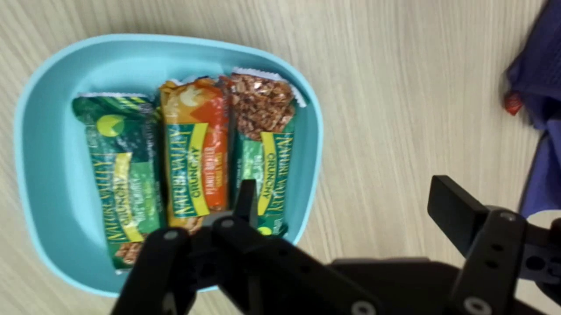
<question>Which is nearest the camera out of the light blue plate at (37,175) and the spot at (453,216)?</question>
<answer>The spot at (453,216), I think.</answer>
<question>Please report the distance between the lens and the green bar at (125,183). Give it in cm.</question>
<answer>About 19.7 centimeters.</answer>
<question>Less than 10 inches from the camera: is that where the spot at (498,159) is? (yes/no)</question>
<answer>No</answer>
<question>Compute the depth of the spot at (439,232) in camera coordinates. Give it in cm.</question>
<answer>35.2 centimeters from the camera.</answer>
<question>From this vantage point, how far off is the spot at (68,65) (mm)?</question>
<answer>The spot at (68,65) sits about 177 millimeters away.</answer>
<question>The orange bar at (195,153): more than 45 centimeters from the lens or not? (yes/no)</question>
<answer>No</answer>
